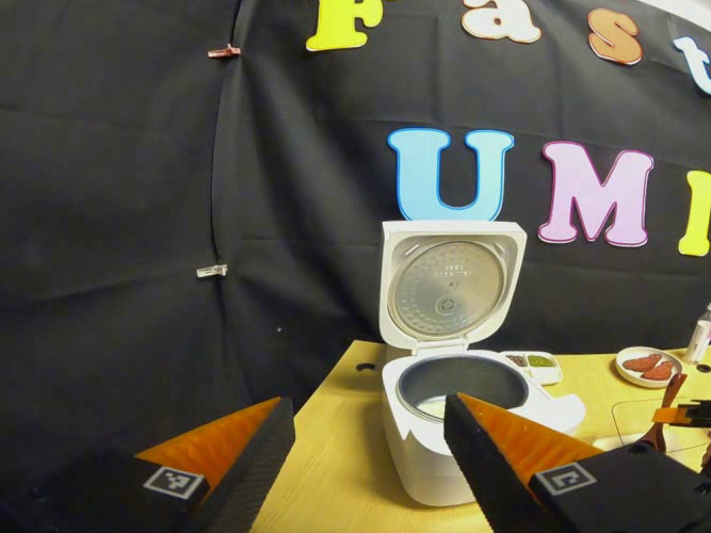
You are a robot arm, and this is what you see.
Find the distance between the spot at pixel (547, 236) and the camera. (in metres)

Around 0.806m

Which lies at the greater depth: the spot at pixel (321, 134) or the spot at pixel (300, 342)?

The spot at pixel (300, 342)

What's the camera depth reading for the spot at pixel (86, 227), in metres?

Around 0.530m

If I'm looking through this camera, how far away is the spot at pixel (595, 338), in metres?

Around 0.816m

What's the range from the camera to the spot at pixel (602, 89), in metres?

Around 0.639m

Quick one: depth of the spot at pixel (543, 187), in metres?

Around 0.779m

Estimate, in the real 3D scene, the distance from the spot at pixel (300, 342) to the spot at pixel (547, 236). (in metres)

Around 0.814m

